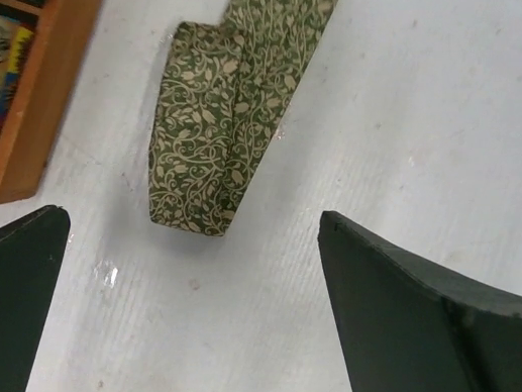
Left or right of the claw is the fabric near (238, 60)? right
Suppose you drive the end effector forward by 0.2 metres. Would you still come up short of the fabric near (238, 60)? Yes or no? no
